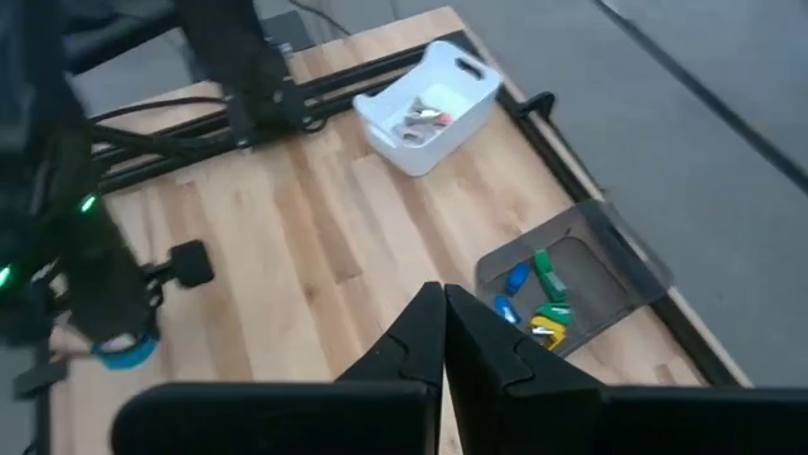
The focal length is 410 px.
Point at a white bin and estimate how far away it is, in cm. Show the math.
Position in the image: (456, 84)
Edges: (375, 147), (480, 62)
Span in the image = √((480 − 375)² + (147 − 62)²) = 135 px
Real span ≈ 21.1 cm
Depth = focal length × real span ÷ span in the image = 410 × 21.1 ÷ 135 = 64.1 cm
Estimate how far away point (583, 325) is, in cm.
51.3
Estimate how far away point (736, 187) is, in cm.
159.2
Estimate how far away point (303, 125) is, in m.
0.662
